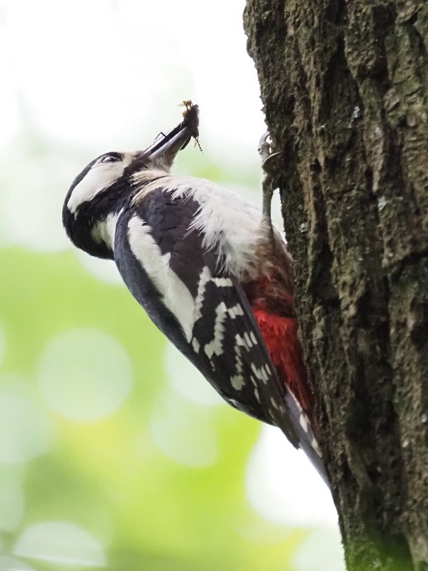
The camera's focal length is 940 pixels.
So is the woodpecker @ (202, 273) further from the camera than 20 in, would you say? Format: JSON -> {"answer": false}
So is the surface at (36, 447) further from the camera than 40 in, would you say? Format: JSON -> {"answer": false}
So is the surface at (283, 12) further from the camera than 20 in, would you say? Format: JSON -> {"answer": false}
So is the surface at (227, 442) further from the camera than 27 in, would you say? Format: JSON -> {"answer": false}
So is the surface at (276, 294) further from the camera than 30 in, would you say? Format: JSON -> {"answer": false}
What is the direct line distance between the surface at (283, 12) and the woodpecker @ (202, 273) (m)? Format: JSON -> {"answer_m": 0.112}
